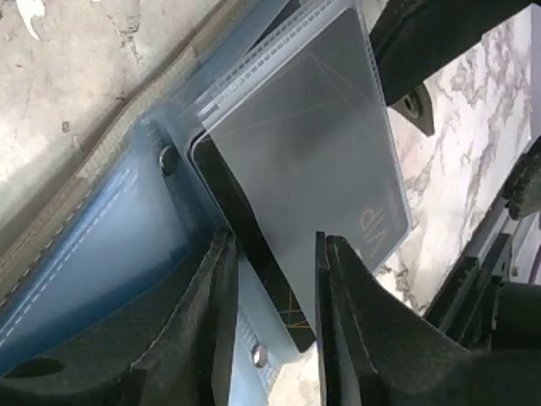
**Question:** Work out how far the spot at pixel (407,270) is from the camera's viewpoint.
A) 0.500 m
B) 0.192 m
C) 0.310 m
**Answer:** C) 0.310 m

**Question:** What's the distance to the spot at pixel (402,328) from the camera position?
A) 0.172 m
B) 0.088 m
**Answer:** B) 0.088 m

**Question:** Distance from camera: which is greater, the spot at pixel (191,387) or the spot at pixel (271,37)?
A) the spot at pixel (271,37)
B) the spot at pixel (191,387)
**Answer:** A) the spot at pixel (271,37)

